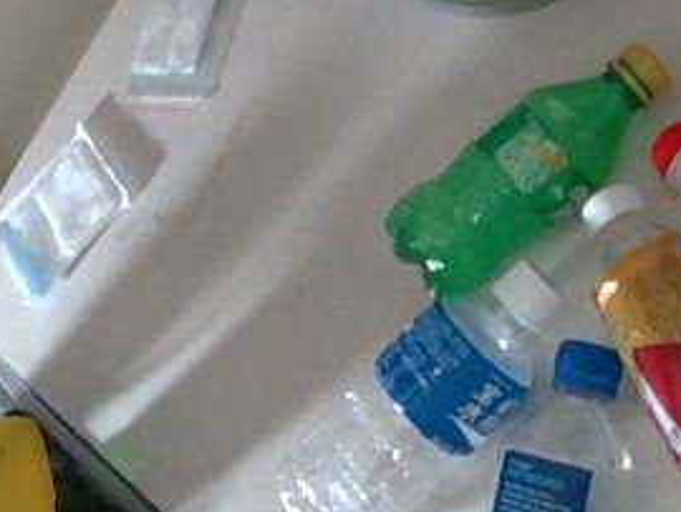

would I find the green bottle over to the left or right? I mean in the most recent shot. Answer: right
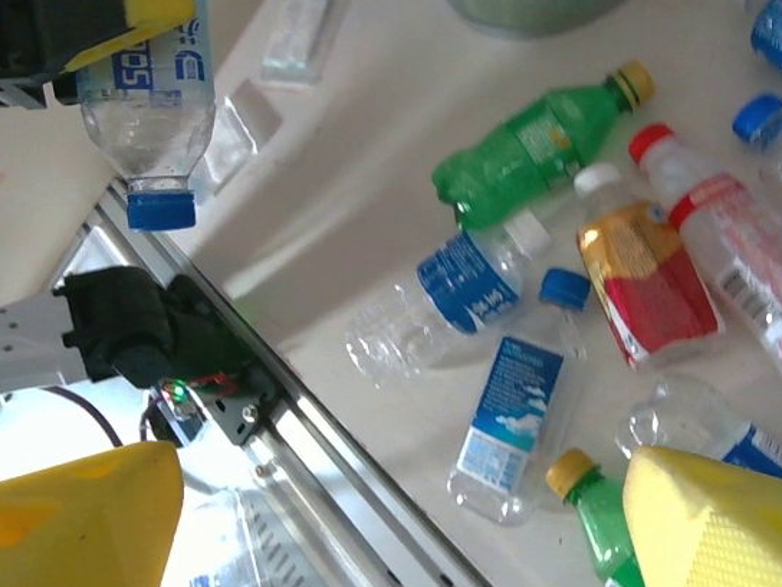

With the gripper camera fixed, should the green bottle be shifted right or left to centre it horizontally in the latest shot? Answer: left
